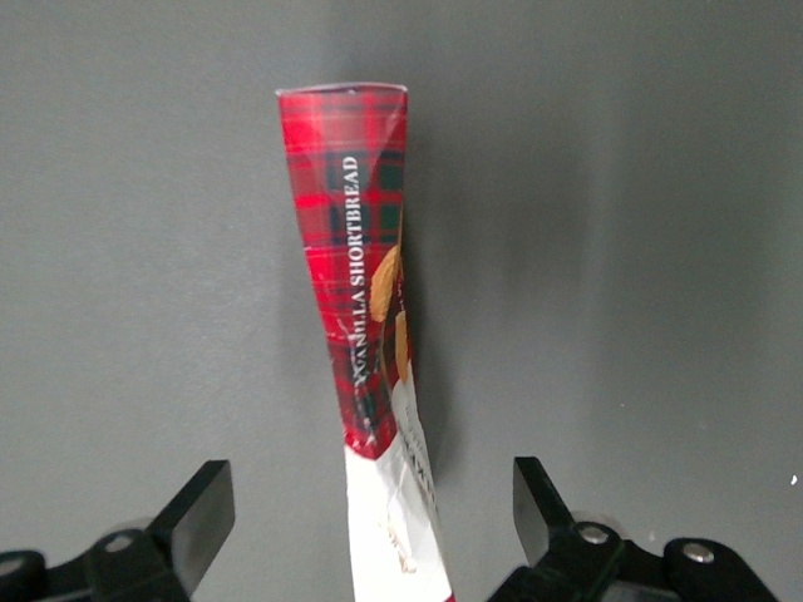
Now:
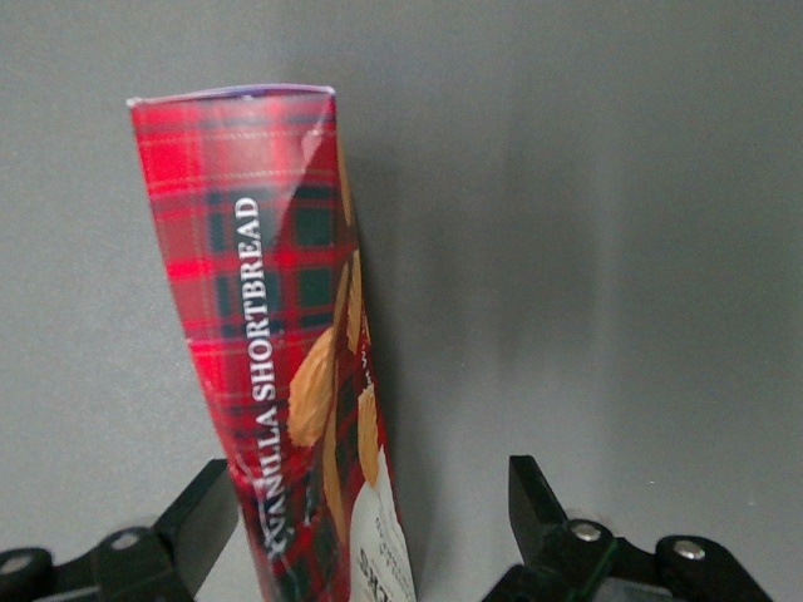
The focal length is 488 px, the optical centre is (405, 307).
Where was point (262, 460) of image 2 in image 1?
[354, 323]
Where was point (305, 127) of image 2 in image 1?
[388, 112]
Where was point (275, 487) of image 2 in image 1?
[361, 340]
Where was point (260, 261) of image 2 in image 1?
[358, 197]
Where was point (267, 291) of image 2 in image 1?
[362, 217]
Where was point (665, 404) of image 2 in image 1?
[637, 341]
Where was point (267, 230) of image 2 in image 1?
[363, 178]
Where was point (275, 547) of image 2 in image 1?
[360, 378]
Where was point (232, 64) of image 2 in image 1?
[305, 52]
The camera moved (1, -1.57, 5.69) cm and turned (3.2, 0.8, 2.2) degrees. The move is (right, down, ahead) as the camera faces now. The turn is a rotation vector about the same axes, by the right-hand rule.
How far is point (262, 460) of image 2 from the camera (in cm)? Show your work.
In image 1: (354, 323)
Lens distortion: small
Corrected for the turn = (354, 323) rotated by (-3.2, -0.8, -2.2) degrees = (348, 352)
Parallax in y = 352 − 460 = -108 px
Pixels from centre = 352 − 307 = 45 px
Depth = (focal length × move down − pixels from centre × move ahead) / parallax = (488 × (-1.57) − 45 × 5.69) / (-108) = (-766.16 − 256.05) / (-108) = -1022.21 / (-108) = 9.5 cm
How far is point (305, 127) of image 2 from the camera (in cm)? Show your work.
In image 1: (388, 112)
Lens distortion: small
Corrected for the turn = (388, 112) rotated by (-3.2, -0.8, -2.2) degrees = (375, 144)
Parallax in x = 375 − 305 = 70 px
Pixels from centre = 375 − 405 = -30 px
Depth = (focal length × move right − pixels from centre × move ahead) / parallax = (488 × 1 − (-30) × 5.69) / 70 = (488 − (-170.7)) / 70 = 658.7 / 70 = 9.4 cm
